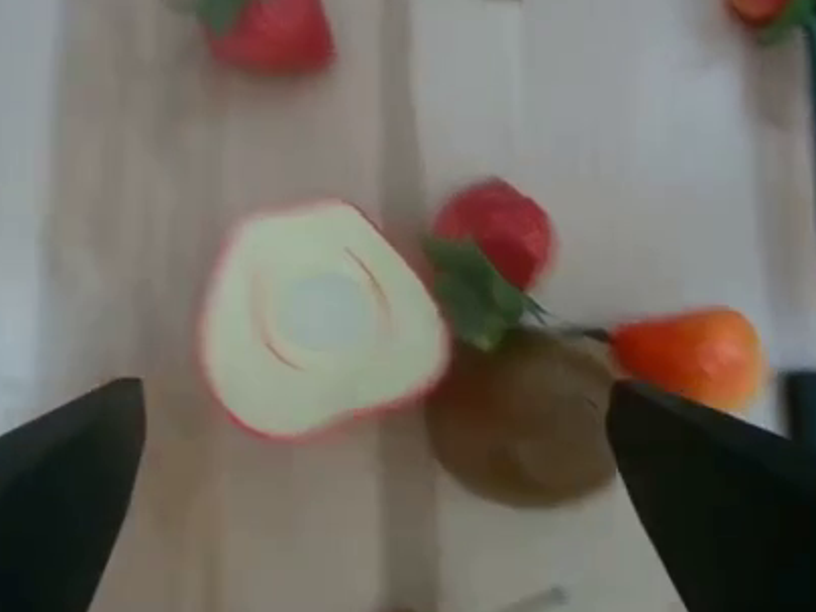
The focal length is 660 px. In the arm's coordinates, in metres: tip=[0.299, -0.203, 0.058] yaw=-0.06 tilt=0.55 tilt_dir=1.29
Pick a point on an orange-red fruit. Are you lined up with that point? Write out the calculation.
Orange-red fruit: at (691, 350)
Where the gripper would land: (357, 409)
Error right in the image ≈ 0.089 m
Error up in the image ≈ 0.014 m
Image right, in the arm's axes = (cos(yaw), sin(yaw)) = (cos(-0.06), sin(-0.06)) = (0.998, -0.060)
Image up, in the arm's axes = (-sin(yaw), cos(yaw)) = (0.060, 0.998)
Move = error right · image right + error up · image up = 0.089 · (0.998, -0.060) + 0.014 · (0.060, 0.998) = (0.090, 0.009) m
Goal = tip + move = (0.299, -0.203) + (0.090, 0.009) = (0.389, -0.194) m
Distance to move = √(0.090² + 0.009²) = 0.090 m
Lined up (within 0.02 m)? 0.090 ≥ 0.02, so no
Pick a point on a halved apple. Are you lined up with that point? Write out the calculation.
Halved apple: at (322, 330)
Where the gripper would land: (357, 409)
Error right in the image ≈ -0.007 m
Error up in the image ≈ 0.018 m
Image right, in the arm's axes = (cos(yaw), sin(yaw)) = (cos(-0.06), sin(-0.06)) = (0.998, -0.060)
Image up, in the arm's axes = (-sin(yaw), cos(yaw)) = (0.060, 0.998)
Move = error right · image right + error up · image up = -0.007 · (0.998, -0.060) + 0.018 · (0.060, 0.998) = (-0.006, 0.018) m
Goal = tip + move = (0.299, -0.203) + (-0.006, 0.018) = (0.293, -0.185) m
Distance to move = √((-0.006)² + 0.018²) = 0.019 m
Lined up (within 0.02 m)? 0.019 < 0.02, so yes
